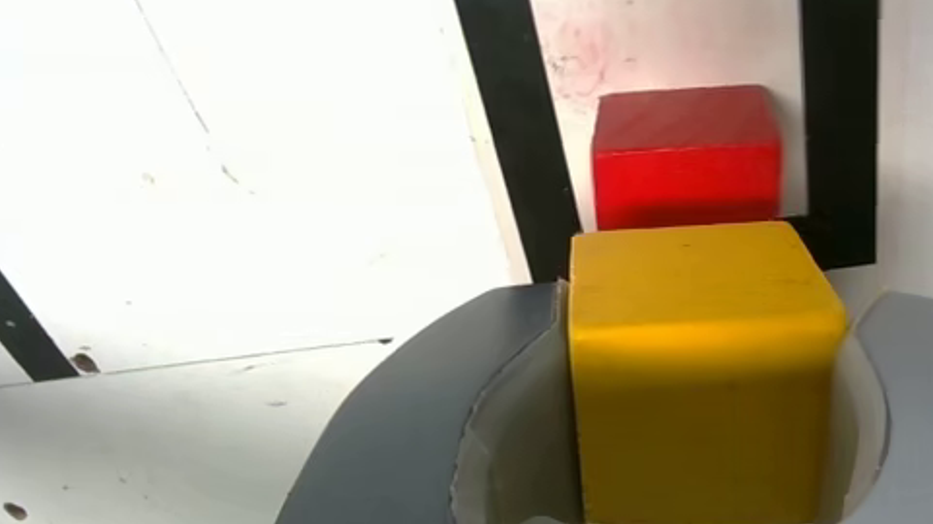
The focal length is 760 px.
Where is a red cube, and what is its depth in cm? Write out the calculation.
Position in the image: (679, 156)
Opposite edges: (591, 162), (781, 151)
Span in pixels = √((781 − 591)² + (162 − 151)²) = 190 px
True span ≈ 3.9 cm
Depth = focal length × true span ÷ span in pixels = 760 × 3.9 ÷ 190 = 15.6 cm
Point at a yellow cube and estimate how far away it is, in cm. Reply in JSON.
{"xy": [705, 327], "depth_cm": 10.4}
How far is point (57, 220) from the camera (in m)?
0.227
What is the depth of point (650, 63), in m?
0.185
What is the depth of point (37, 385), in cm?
26.9
